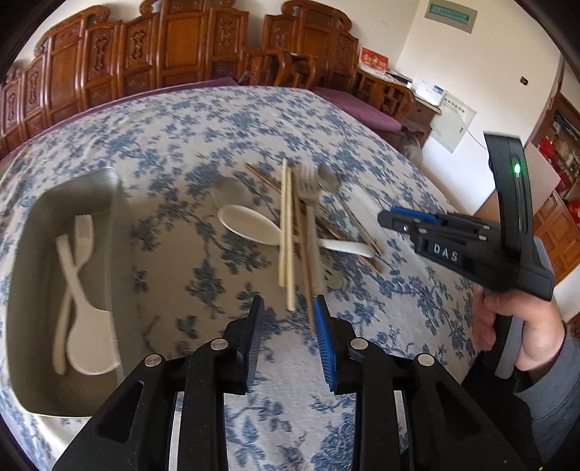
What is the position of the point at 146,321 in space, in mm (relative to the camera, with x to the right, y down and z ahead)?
(-110, 58, 139)

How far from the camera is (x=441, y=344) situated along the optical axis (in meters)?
0.18

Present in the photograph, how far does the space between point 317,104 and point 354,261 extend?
526 millimetres

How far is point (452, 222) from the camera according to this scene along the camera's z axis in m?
0.18

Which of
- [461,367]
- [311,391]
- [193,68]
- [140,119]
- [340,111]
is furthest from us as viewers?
[193,68]

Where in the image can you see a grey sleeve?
[555,377]

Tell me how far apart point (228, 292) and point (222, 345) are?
95 mm

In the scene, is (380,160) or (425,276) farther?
(380,160)

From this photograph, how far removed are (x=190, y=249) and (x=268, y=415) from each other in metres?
0.15

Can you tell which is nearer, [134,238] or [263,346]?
[263,346]

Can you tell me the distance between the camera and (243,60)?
85.8cm

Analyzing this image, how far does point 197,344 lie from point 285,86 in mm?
842

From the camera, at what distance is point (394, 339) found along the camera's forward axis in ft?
0.57

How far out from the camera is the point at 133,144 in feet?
0.88

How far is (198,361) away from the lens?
0.220 feet

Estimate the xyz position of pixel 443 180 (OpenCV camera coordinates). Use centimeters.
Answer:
(123.2, -52.5, 141.6)

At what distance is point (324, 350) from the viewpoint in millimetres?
80

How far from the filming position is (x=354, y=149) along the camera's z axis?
15.05 inches
